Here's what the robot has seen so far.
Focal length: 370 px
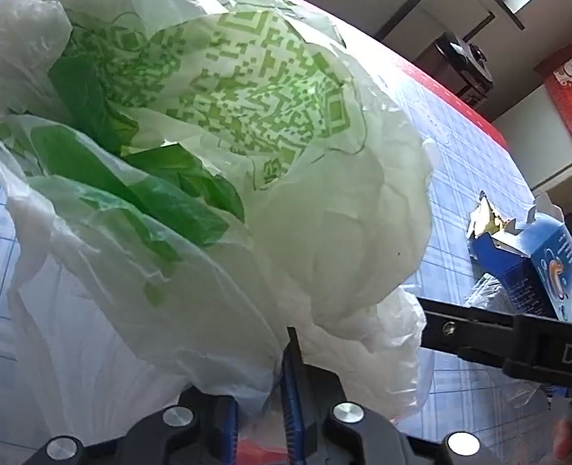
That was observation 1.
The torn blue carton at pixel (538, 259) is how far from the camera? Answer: It's about 9.4 inches away.
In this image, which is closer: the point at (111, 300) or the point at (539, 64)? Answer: The point at (111, 300), by the look of it.
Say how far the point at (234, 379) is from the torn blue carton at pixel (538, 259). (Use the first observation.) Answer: 10.0 inches
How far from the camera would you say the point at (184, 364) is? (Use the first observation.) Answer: Close to 3.5 inches.
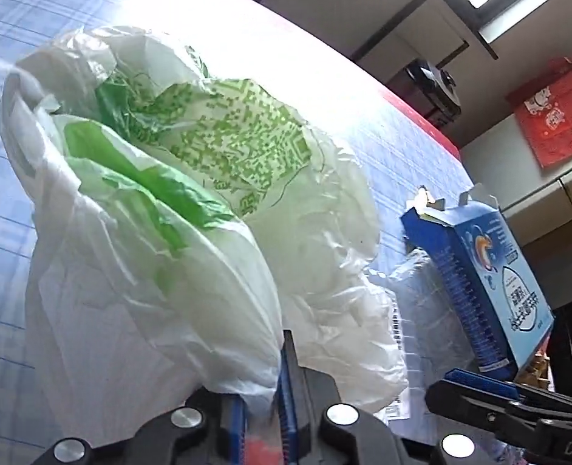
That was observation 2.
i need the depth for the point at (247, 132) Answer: Close to 5.0 inches.
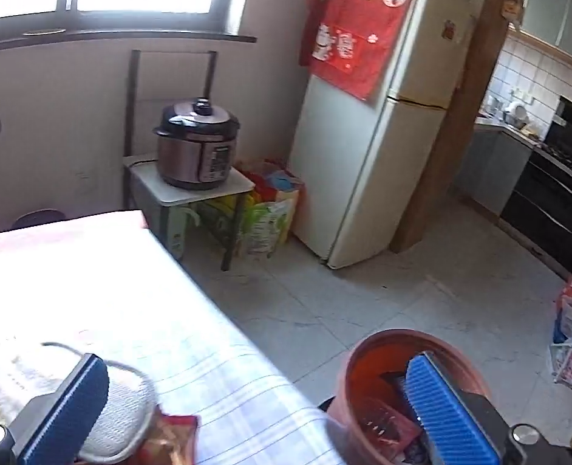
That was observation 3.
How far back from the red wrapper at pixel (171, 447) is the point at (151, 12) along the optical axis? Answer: It's 38.7 inches farther away.
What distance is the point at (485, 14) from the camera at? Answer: Somewhere near 53.6 inches.
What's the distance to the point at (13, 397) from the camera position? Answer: 8.8 inches.
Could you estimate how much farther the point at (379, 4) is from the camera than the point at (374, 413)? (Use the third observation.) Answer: 29.4 inches, approximately.
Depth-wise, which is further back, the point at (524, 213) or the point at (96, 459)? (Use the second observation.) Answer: The point at (524, 213), it's more distant.
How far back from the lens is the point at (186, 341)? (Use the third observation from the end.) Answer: About 3.5 inches.
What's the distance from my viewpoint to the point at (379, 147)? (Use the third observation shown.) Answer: Looks like 55.6 inches.
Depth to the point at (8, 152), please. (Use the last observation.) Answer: It's 40.2 inches away.
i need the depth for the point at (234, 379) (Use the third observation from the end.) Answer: About 3.5 inches from the camera.
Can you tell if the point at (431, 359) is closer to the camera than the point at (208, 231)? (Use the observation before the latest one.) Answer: No
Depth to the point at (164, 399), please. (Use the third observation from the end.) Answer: 3.4 inches, roughly.
